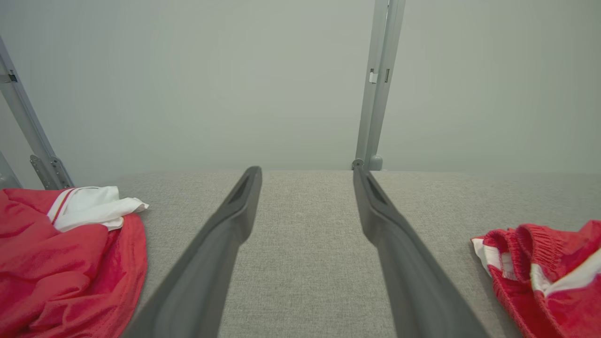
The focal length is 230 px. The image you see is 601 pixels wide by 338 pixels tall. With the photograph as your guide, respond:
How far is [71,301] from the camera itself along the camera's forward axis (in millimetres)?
163

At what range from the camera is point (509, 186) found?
36.9cm

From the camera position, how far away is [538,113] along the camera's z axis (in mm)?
650

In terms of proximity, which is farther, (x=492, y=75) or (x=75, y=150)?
(x=75, y=150)

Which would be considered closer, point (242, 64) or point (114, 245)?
point (114, 245)

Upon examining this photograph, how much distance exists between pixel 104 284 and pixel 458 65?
800 millimetres

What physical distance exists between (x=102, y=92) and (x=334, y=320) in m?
0.784

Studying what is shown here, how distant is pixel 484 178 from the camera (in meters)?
0.394

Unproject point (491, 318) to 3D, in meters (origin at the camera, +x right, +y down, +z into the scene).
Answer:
(0.159, 0.131, 0.181)

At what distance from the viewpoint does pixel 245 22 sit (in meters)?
0.540

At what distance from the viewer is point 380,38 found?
1.835 feet

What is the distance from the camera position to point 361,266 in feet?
0.742

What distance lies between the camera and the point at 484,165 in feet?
2.410

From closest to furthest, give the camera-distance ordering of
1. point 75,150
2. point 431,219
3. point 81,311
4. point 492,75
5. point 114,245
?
1. point 81,311
2. point 114,245
3. point 431,219
4. point 492,75
5. point 75,150

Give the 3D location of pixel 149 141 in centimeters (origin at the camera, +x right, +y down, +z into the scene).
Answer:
(-45.5, -6.0, 68.4)

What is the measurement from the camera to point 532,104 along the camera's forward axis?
0.638 meters

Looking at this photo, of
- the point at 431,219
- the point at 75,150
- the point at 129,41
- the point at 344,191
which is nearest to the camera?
the point at 431,219

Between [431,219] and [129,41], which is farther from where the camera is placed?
[129,41]

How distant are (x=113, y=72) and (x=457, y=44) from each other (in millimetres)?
895

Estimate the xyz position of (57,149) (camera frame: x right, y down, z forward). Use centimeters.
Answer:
(-77.2, -3.9, 69.5)

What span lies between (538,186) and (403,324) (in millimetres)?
485

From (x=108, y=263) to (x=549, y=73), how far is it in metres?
1.008

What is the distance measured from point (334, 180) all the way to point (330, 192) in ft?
0.146
